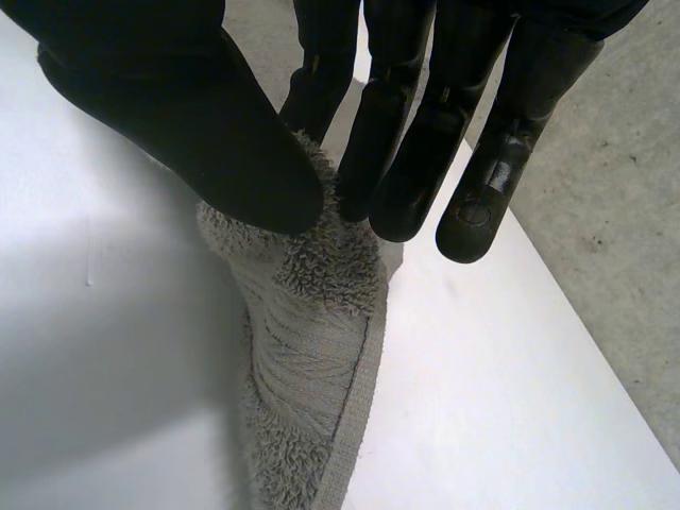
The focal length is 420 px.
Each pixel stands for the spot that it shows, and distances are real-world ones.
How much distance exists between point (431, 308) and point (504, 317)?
0.419ft

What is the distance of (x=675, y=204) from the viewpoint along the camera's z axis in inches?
20.81

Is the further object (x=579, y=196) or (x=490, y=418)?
(x=579, y=196)

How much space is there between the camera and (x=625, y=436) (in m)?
0.51

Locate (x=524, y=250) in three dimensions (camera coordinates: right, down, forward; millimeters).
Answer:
(275, -2, 610)

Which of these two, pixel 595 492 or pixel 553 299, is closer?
pixel 595 492

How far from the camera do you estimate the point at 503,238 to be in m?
0.58

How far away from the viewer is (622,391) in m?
0.56

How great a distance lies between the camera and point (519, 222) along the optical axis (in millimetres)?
648

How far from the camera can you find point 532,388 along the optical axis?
43.7 cm

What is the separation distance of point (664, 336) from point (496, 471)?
14.18 inches

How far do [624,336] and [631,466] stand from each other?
0.560ft

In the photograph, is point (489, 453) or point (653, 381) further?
point (653, 381)

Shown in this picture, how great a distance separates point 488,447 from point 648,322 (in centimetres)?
35.4

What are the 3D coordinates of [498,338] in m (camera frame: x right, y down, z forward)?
(0.172, 0.092, 0.442)

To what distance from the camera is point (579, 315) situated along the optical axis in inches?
23.76

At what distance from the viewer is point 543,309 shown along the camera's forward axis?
547 millimetres

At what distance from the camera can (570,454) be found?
1.377 ft

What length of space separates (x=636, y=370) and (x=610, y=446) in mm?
146

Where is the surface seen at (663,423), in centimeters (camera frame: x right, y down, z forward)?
(43.3, 22.8, 54.9)

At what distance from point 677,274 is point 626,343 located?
0.11 metres
